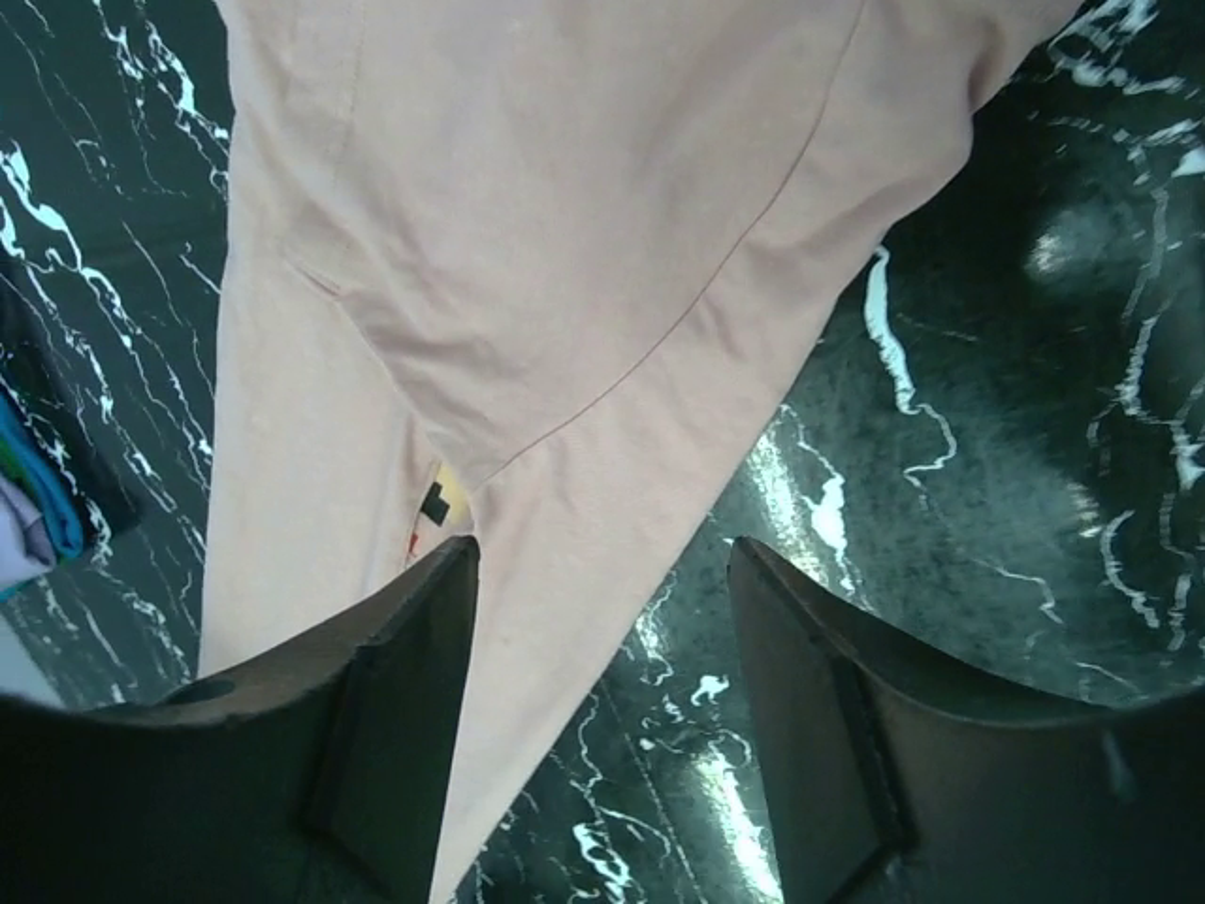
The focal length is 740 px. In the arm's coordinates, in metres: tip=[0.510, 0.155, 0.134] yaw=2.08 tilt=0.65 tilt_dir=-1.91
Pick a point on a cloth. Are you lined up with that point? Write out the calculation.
Cloth: pixel (550, 240)
Going straight down, the gripper lands at: (754, 402)
Error right in the image: about -0.070 m
Error up in the image: about 0.048 m
Image right, in the arm's axes = (cos(yaw), sin(yaw)) = (cos(2.08), sin(2.08)) = (-0.487, 0.873)
Image up, in the arm's axes = (-sin(yaw), cos(yaw)) = (-0.873, -0.487)
Move = error right * image right + error up * image up = -0.070 * (-0.487, 0.873) + 0.048 * (-0.873, -0.487) = (-0.008, -0.084) m
New position = tip + move = (0.510, 0.155) + (-0.008, -0.084) = (0.502, 0.071) m
Distance to move = sqrt((-0.008)^2 + (-0.084)^2) = 0.084 m
Lined up (within 0.02 m)? 0.084 >= 0.02, so no
